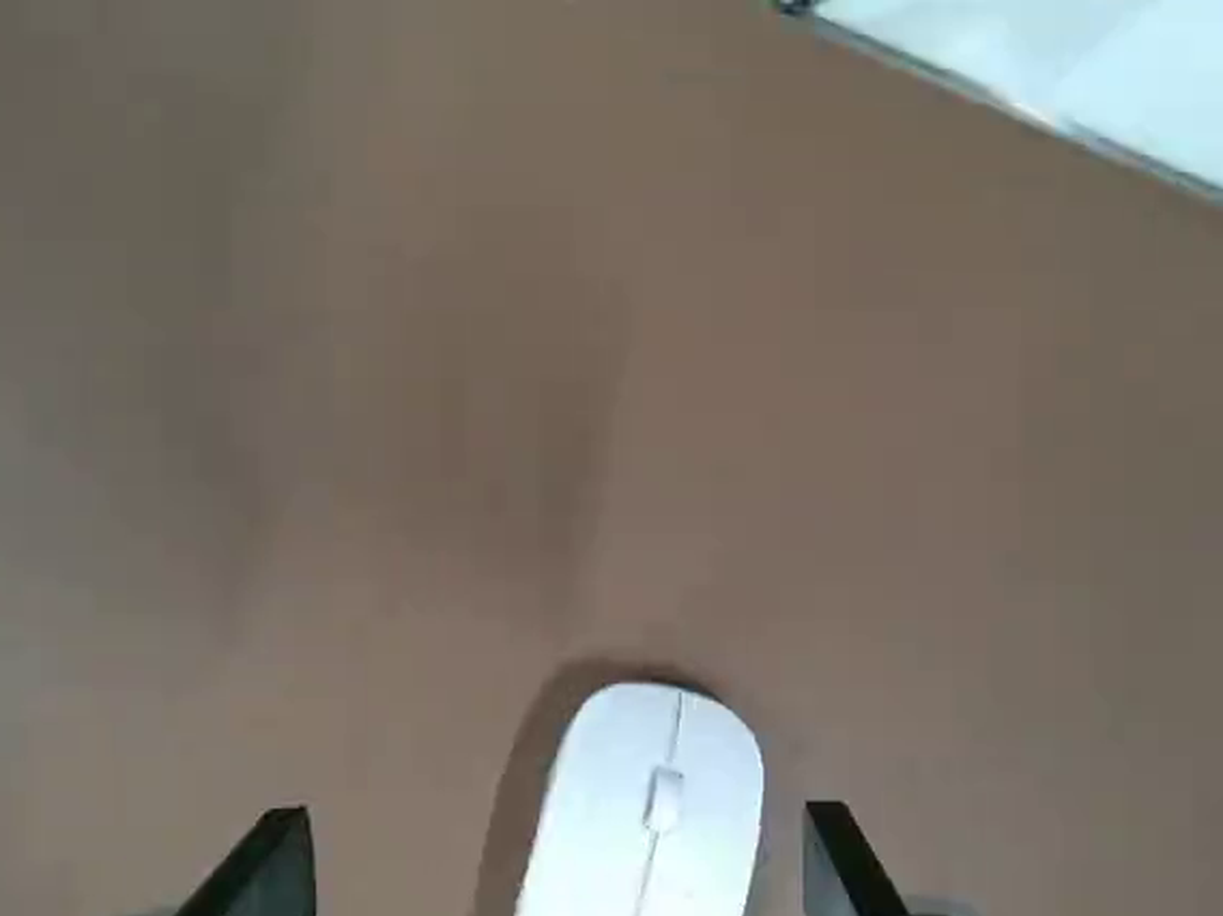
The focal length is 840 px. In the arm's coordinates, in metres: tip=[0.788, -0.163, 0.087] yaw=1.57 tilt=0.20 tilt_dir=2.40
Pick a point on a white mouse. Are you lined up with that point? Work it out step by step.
White mouse: pixel (641, 863)
Going straight down, the gripper lands at: (544, 725)
Error right in the image: about 0.024 m
Error up in the image: about -0.032 m
Image right, in the arm's axes = (cos(yaw), sin(yaw)) = (cos(1.57), sin(1.57)) = (0.001, 1.000)
Image up, in the arm's axes = (-sin(yaw), cos(yaw)) = (-1.000, 0.001)
Move = error right * image right + error up * image up = 0.024 * (0.001, 1.000) + (-0.032) * (-1.000, 0.001) = (0.032, 0.024) m
Goal = tip + move = (0.788, -0.163) + (0.032, 0.024) = (0.820, -0.139) m
Distance to move = sqrt(0.032^2 + 0.024^2) = 0.040 m
Lined up (within 0.02 m)? 0.040 >= 0.02, so no
